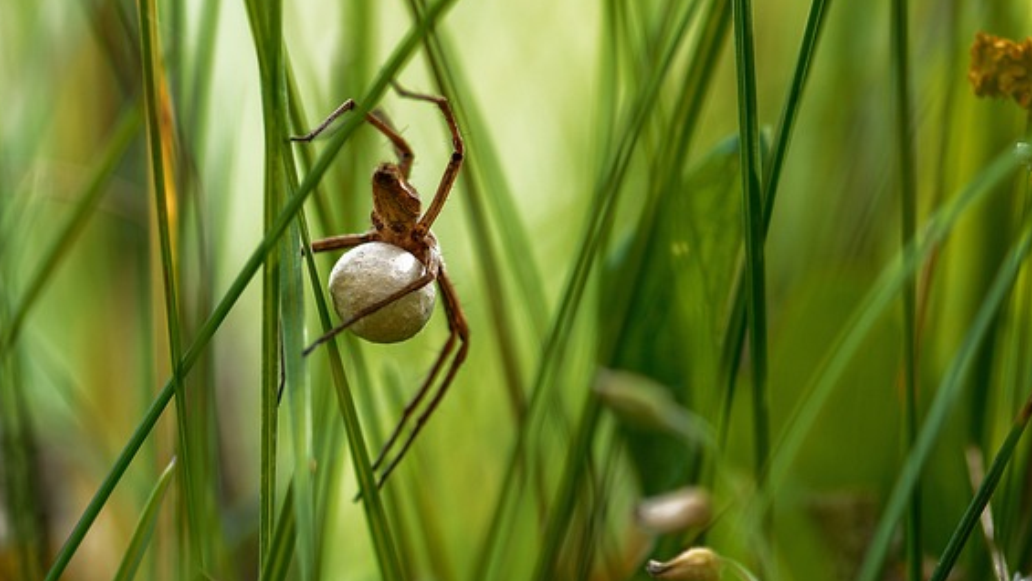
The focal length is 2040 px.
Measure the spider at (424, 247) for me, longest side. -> 39 millimeters.
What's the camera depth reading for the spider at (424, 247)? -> 200 millimeters.
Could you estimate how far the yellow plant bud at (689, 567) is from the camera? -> 167 millimeters.
